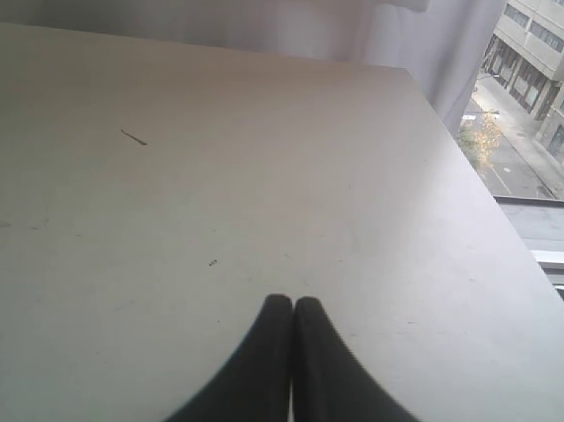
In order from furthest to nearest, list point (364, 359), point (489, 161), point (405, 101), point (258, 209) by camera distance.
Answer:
point (489, 161) → point (405, 101) → point (258, 209) → point (364, 359)

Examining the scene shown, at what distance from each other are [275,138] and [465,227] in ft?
0.677

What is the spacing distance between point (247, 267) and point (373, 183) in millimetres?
164

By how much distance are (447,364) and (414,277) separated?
2.87 inches

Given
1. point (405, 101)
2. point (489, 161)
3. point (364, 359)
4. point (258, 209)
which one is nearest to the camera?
point (364, 359)

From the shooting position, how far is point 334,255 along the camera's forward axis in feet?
1.187

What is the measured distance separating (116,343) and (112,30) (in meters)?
0.574

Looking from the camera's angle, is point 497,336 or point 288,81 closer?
point 497,336

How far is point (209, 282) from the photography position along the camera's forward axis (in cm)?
32.8

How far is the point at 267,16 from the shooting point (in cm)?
72.9

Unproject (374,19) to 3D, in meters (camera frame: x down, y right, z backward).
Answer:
(-0.300, 0.145, -0.752)

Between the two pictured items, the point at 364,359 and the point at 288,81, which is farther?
the point at 288,81

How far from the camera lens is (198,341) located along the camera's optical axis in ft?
0.952

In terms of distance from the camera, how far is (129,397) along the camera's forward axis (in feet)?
0.850

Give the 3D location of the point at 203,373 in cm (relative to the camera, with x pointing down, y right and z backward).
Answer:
(8.9, -4.3, -27.3)

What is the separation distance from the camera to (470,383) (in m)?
0.284

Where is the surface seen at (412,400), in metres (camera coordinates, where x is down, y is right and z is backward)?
(0.104, 0.072, -0.271)

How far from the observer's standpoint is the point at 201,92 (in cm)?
57.4

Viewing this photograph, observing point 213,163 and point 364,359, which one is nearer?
point 364,359

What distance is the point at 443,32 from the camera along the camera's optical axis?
0.788m

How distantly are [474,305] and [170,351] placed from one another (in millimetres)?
203

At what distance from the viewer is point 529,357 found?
30.3 cm

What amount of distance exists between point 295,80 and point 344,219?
0.968 ft
